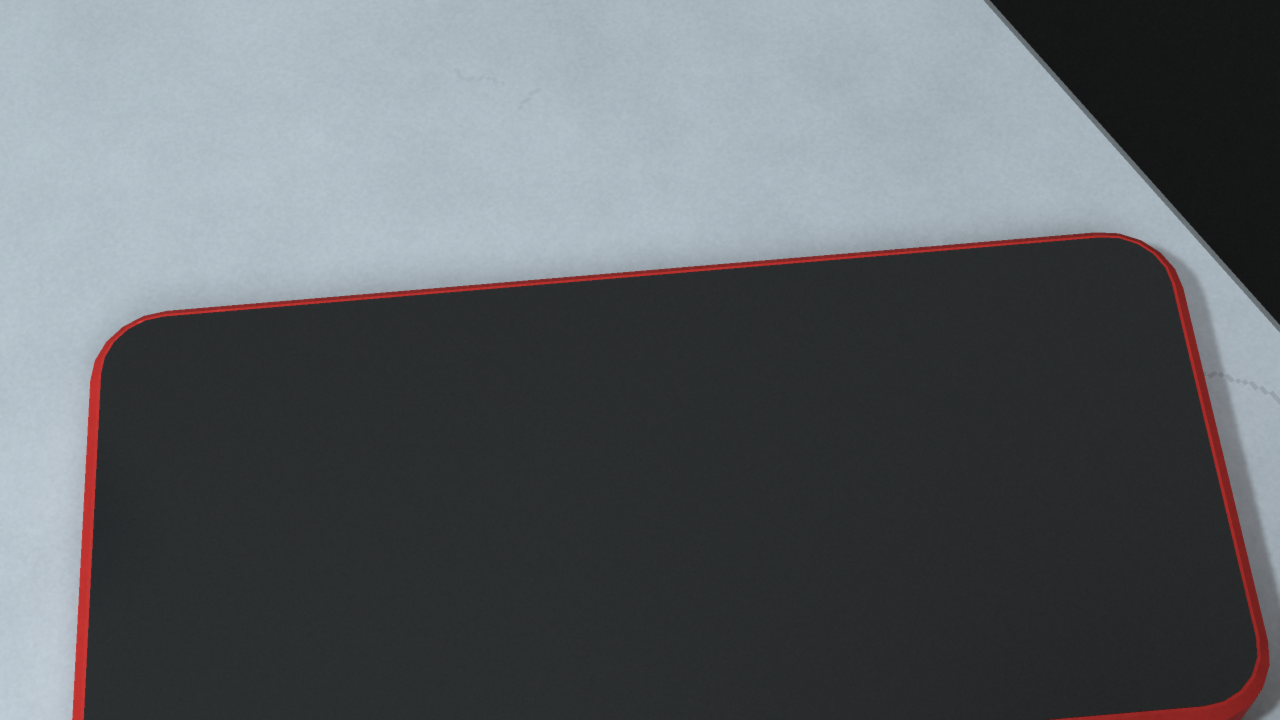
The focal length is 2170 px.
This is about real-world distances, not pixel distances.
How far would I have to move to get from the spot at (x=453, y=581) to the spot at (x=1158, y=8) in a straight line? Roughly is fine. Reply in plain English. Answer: From the spot at (x=453, y=581) to the spot at (x=1158, y=8) it is 77 cm.
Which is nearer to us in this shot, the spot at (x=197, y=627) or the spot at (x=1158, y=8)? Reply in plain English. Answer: Of the spot at (x=197, y=627) and the spot at (x=1158, y=8), the shallower in depth is the spot at (x=197, y=627).
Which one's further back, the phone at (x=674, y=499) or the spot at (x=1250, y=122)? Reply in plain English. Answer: As for the phone at (x=674, y=499) and the spot at (x=1250, y=122), the farther away is the spot at (x=1250, y=122).
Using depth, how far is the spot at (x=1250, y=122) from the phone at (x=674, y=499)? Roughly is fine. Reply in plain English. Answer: The spot at (x=1250, y=122) and the phone at (x=674, y=499) sit about 74 cm from each other.
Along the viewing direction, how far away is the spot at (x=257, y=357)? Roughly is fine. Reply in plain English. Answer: The z-distance from the camera to the spot at (x=257, y=357) is 32 cm.
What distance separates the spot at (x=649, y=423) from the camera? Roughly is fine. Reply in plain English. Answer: In camera coordinates, the spot at (x=649, y=423) has a depth of 31 cm.
